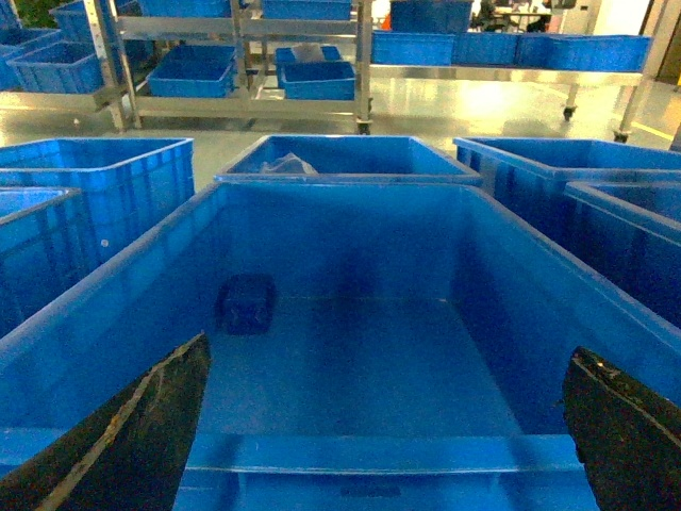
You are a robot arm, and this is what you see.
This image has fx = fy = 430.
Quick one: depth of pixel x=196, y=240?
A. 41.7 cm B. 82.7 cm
A
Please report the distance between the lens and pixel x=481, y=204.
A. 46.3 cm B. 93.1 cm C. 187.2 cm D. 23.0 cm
A
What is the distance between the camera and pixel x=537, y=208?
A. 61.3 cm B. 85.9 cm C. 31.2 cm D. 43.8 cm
A
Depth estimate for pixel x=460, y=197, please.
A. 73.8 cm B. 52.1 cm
B
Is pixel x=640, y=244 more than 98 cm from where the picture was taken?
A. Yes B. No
B
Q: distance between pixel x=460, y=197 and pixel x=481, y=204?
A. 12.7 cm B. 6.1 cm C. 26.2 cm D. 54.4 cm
B
